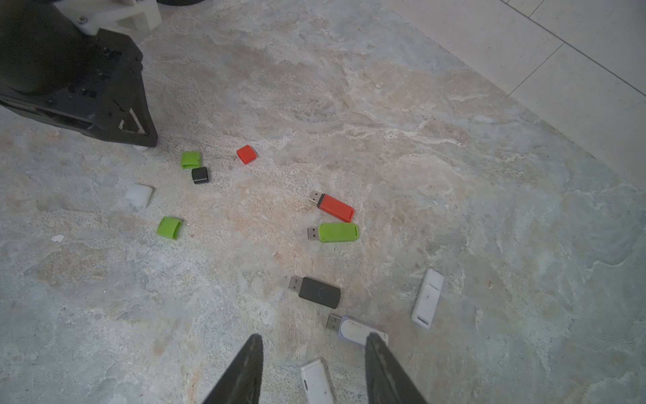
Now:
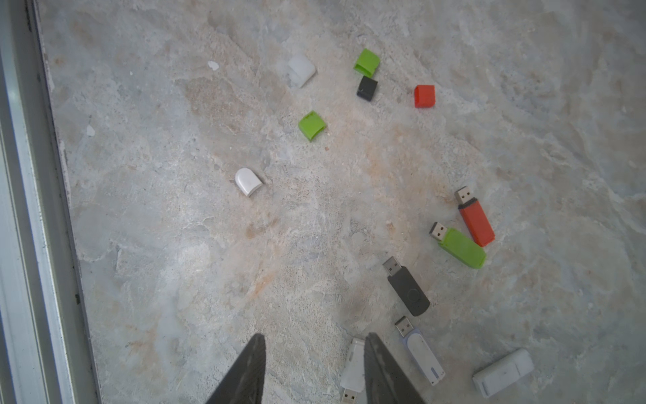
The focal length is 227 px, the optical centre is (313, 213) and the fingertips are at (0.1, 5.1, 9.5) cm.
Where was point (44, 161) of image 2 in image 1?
out of view
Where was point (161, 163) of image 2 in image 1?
[36, 352]
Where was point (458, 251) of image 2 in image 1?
[335, 237]
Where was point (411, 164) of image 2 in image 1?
[266, 202]
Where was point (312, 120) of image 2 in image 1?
[166, 223]
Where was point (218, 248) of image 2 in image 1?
[133, 388]
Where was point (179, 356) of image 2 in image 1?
out of view
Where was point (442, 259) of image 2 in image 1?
[331, 250]
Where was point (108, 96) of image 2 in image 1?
out of view
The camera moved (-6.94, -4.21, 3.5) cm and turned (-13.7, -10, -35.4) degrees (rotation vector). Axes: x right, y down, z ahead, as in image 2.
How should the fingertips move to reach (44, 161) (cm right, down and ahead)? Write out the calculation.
Match in image 1: out of view, so can't triangulate
Estimated depth ≈ 18.1 cm
Right of the camera ≈ -21.5 cm
Down from the camera ≈ -4.0 cm
From the fingertips = (right, down, depth) - fingertips = (-21.5, -4.0, 18.1) - (0.1, 5.1, 9.5) = (-21.6, -9.1, 8.6) cm
Between the fingers? no
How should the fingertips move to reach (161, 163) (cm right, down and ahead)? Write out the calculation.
Match in image 1: (36, 352)
Lens distortion: small
With the camera's turn undone = (36, 352) rotated by (13.7, 10, 35.4) degrees = (114, 138)
Shift in x = 114 - 161 = -47 px
Pixels from centre = 114 - 313 = -199 px
Depth = (focal length · move right - pixels from centre · move ahead) / shift = (227 · (-6.94) - (-199) · 3.5) / (-47) = (-1575.38 - (-696.5)) / (-47) = -878.88 / (-47) = 18.7 cm
Right of the camera ≈ -12.5 cm
Down from the camera ≈ -3.9 cm
From the fingertips = (right, down, depth) - fingertips = (-12.5, -3.9, 18.7) - (0.1, 5.1, 9.5) = (-12.6, -9.0, 9.2) cm
Between the fingers? no
